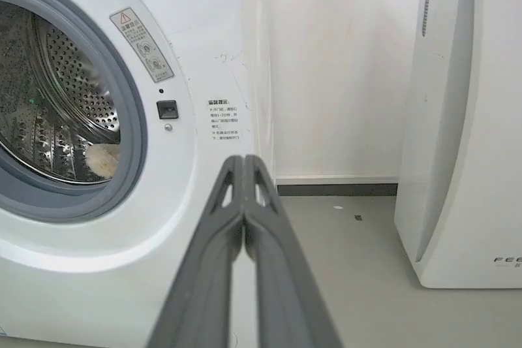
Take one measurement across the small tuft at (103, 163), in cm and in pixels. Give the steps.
True size ≈ 6.0 cm
Edges: (103, 143), (103, 177)
Apparent size = 177 - 143 = 34 px
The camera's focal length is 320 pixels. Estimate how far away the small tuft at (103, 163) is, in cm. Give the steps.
Distance = focal length × true size / apparent size = 320 × 6.0 / 34 = 56.5 cm
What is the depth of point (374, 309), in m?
0.642
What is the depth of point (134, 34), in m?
0.336
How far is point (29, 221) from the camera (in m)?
0.490
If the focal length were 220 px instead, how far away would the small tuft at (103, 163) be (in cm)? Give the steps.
Distance = focal length × true size / apparent size = 220 × 6.0 / 34 = 38.8 cm
